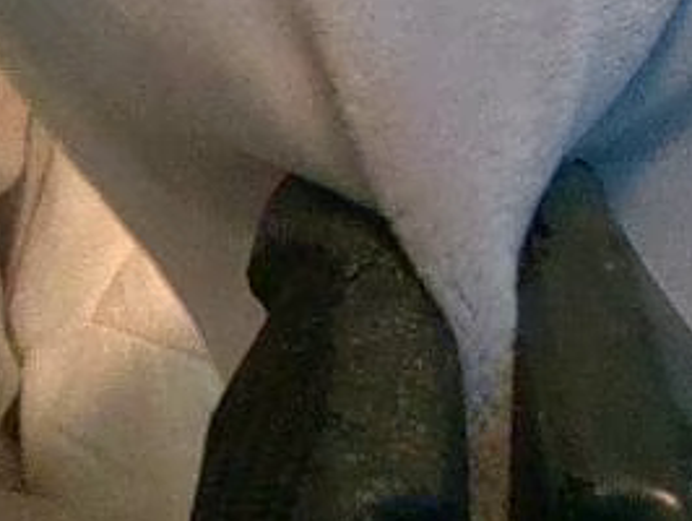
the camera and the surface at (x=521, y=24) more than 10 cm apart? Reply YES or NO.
NO
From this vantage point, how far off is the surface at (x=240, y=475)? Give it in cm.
6.7 cm
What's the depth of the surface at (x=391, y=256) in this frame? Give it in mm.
74 mm
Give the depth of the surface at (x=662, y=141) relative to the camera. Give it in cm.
10.0 cm
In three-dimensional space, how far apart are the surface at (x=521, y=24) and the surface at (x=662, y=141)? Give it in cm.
3.1 cm
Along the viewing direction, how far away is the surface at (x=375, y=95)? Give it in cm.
7.4 cm
